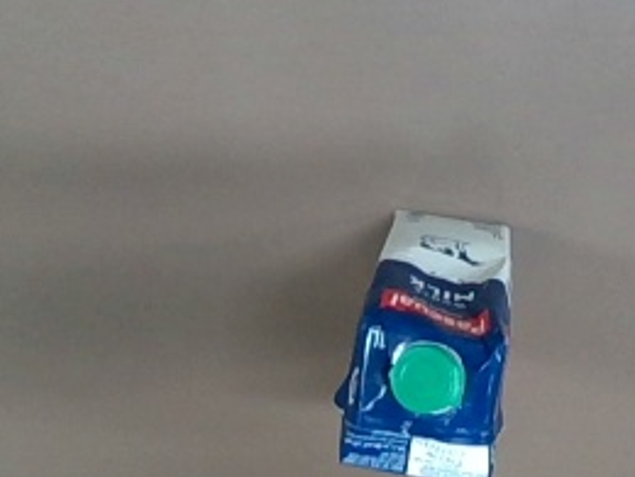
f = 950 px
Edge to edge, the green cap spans 34 mm.
